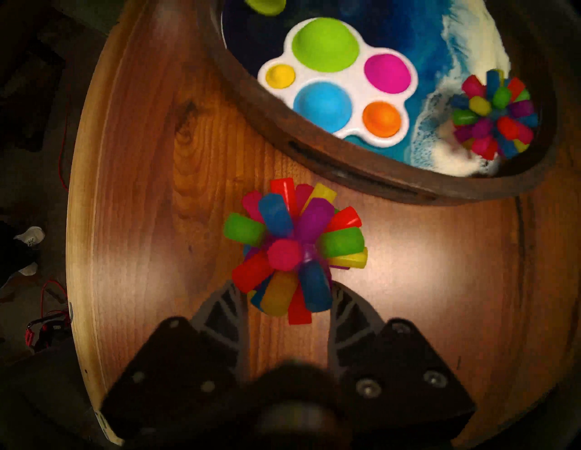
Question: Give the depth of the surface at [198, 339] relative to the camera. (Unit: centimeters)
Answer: 6.8 centimeters

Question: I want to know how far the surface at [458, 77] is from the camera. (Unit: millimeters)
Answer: 179 millimeters

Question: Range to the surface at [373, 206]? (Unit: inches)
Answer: 7.5 inches

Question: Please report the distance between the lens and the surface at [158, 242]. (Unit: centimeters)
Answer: 19.4 centimeters

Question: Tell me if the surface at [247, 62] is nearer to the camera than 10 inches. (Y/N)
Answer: Y

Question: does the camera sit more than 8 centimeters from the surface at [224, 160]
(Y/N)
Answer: Y

